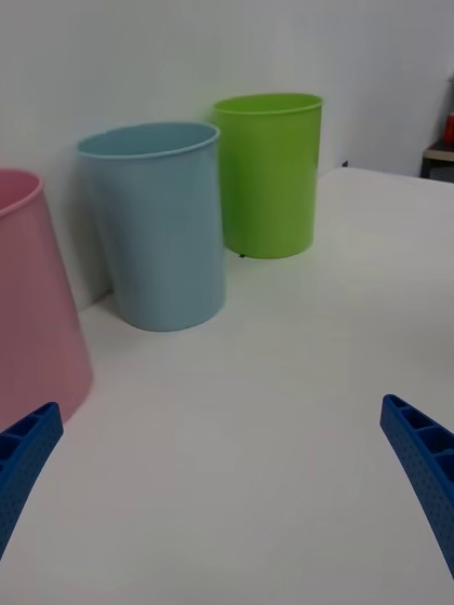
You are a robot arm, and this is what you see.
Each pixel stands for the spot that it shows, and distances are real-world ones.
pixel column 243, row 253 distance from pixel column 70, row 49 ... 36.8 cm
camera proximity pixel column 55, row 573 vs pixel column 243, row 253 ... pixel column 55, row 573
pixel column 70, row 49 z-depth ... 46.7 cm
